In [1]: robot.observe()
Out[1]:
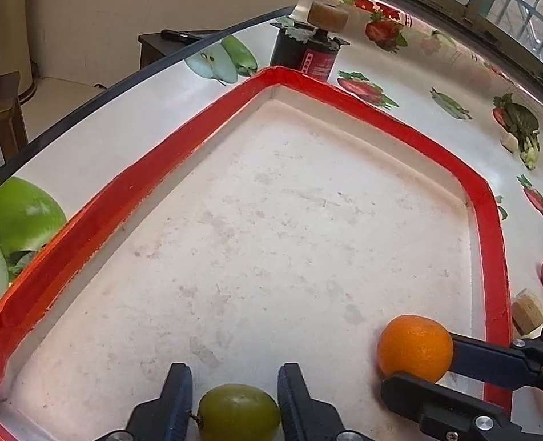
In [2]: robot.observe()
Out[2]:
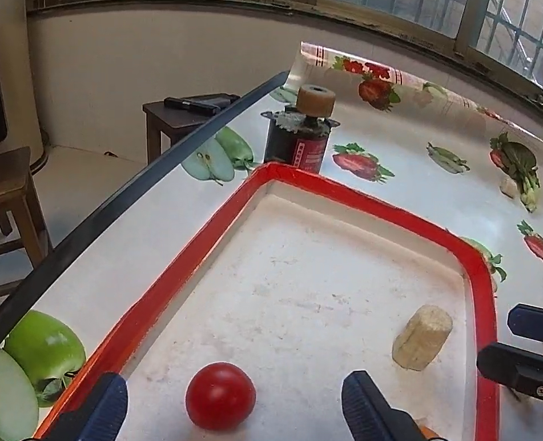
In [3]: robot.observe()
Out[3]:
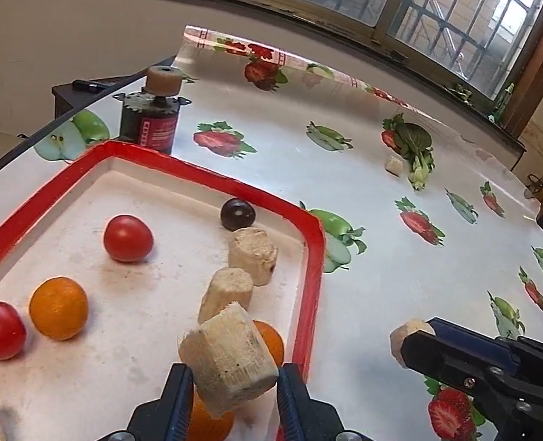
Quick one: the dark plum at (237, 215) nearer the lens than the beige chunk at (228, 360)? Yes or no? no
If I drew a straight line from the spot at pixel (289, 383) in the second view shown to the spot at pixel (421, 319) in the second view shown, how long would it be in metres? 0.084 metres
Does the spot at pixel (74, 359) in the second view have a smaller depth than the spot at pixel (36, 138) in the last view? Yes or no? yes
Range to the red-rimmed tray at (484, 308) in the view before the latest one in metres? 0.225 metres
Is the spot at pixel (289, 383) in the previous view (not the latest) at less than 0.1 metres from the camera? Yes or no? no
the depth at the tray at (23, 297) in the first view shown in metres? 0.099 metres
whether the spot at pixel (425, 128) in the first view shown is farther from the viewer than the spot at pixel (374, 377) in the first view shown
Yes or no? yes
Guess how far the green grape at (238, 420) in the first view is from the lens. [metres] 0.092 metres
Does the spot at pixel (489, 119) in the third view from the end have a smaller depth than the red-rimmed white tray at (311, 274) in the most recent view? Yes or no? no
